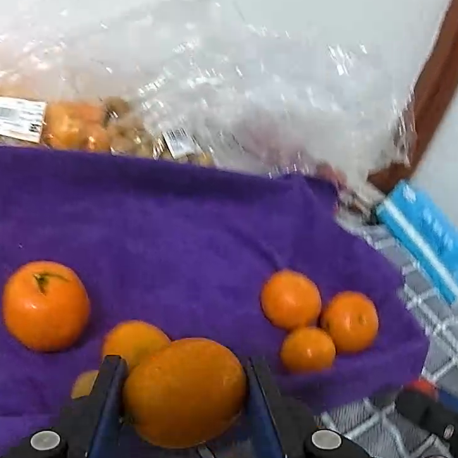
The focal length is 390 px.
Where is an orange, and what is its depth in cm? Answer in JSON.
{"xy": [185, 395], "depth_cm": 10.2}
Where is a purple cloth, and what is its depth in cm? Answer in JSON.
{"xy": [174, 247], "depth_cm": 27.9}
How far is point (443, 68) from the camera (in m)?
0.515
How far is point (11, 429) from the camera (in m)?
0.116
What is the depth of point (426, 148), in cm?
60.5
